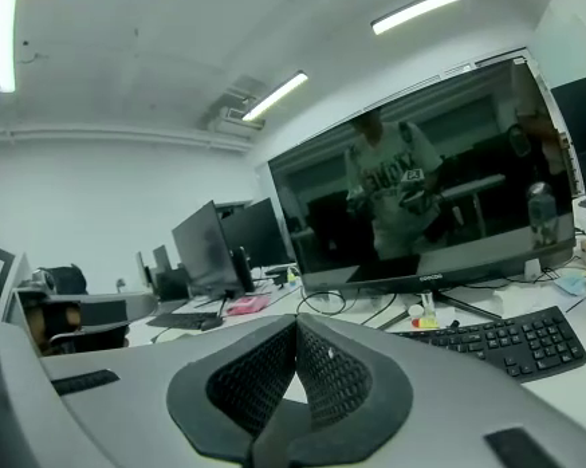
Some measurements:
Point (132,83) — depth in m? 1.88 m
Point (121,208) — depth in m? 2.28 m
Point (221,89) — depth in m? 2.76 m
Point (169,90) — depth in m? 2.33 m
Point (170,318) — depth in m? 0.88 m
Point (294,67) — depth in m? 2.81 m
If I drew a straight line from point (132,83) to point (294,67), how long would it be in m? 2.54 m
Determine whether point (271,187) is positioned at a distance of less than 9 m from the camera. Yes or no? yes
